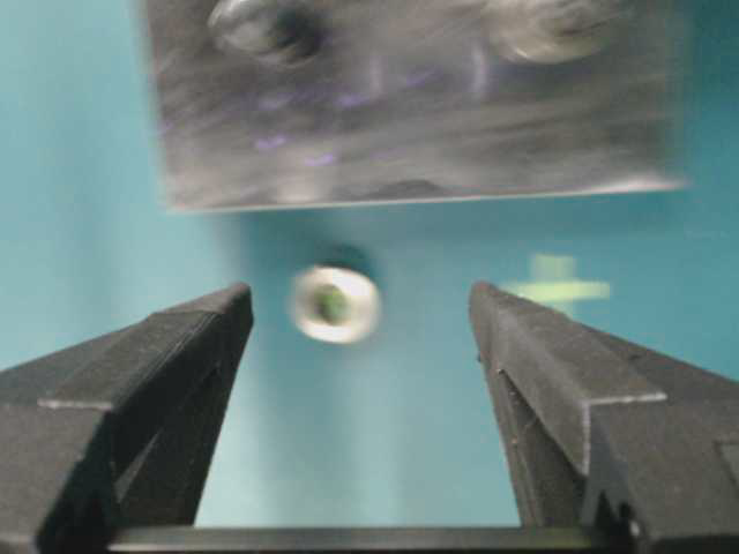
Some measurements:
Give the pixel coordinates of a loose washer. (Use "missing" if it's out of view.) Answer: (335, 305)
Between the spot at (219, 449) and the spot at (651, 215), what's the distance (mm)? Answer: 167 mm
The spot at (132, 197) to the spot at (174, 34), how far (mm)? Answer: 61 mm
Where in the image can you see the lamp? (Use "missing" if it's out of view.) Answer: missing
